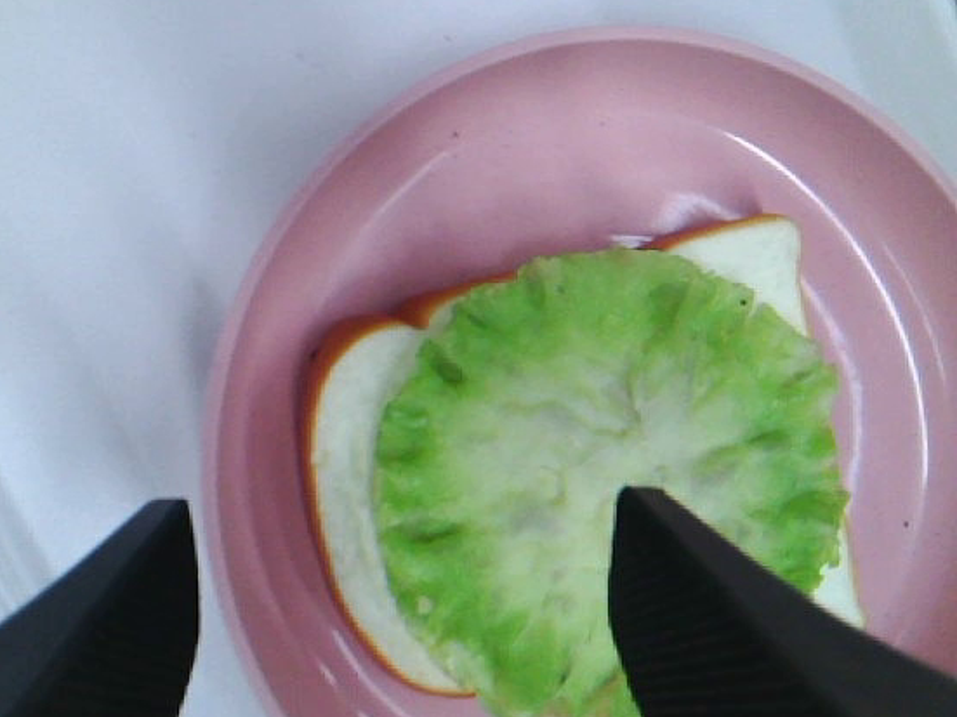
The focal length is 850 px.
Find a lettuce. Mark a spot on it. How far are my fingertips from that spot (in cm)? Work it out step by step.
Where the fingertips would meet: pixel (397, 553), depth ≈ 12.1 cm
Lettuce: pixel (610, 420), depth ≈ 20.3 cm
Ahead = object depth − fingertip depth = 20.3 − 12.1 = 8.2 cm
Right of the fingertips ≈ 5.0 cm
Down from the fingertips ≈ -1.0 cm
Straight-line distance = √(ahead² + right² + down²) = √(8.2² + 5.0² + (-1.0)²) = 9.7 cm
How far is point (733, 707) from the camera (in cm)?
8.4
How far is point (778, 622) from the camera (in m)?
0.083
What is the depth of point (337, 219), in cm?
20.5
